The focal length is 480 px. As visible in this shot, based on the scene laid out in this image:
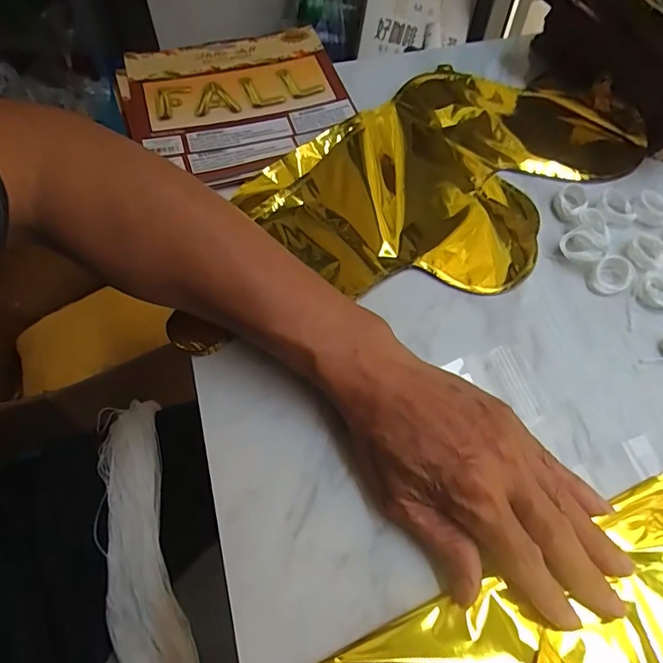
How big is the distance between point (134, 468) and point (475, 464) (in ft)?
1.131

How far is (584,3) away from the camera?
1.415ft

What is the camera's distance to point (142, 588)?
0.448 metres

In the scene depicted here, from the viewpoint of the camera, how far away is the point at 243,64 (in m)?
0.476

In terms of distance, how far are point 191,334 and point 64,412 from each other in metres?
0.411

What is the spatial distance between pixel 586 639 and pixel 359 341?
0.646ft

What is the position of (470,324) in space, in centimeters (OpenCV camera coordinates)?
(10.0, -0.5, 35.0)

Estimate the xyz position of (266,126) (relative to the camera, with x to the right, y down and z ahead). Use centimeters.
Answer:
(-5.8, -18.1, 42.9)

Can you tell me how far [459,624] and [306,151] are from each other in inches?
14.14

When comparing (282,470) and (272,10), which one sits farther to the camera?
(272,10)

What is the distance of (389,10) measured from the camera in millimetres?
810

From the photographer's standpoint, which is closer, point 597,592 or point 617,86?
point 597,592

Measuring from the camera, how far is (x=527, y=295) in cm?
36.1

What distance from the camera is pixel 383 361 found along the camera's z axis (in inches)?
11.11

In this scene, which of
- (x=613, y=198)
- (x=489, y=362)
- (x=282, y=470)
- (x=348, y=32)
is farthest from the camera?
(x=348, y=32)

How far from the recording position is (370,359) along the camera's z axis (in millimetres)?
280

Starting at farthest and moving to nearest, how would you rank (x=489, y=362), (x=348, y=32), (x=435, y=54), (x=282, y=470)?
(x=348, y=32)
(x=435, y=54)
(x=489, y=362)
(x=282, y=470)

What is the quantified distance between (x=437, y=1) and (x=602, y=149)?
571mm

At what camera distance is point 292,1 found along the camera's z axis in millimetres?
924

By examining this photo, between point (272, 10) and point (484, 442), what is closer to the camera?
point (484, 442)

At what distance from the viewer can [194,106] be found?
0.436 meters

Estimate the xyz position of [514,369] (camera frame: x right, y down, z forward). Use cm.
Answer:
(12.6, 2.6, 33.3)

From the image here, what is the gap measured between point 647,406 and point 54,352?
3.051 ft
